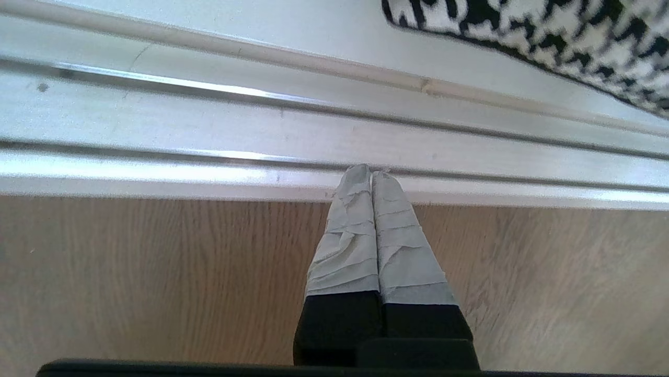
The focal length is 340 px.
- Is the camera more than 200mm away from point x=644, y=151? Reply YES or NO.
= YES
- How far into the scene is the door track at x=209, y=131, counting from the camera? [millimetres] Leave out the unit.
= 213
- Does point x=100, y=183 fall at a range of less than 400mm from the camera? Reply YES or NO.
= YES
- Less than 500mm between the lens and point x=453, y=132? Reply YES or NO.
= YES
- Range to point x=428, y=94? [millimetres] Leave out the unit.
= 260
- Report the depth value at point x=264, y=176. [millimetres] Leave out the unit.
= 242
- Tell me the distance from the camera to point x=249, y=219. [millimetres] Leave out the unit.
= 323
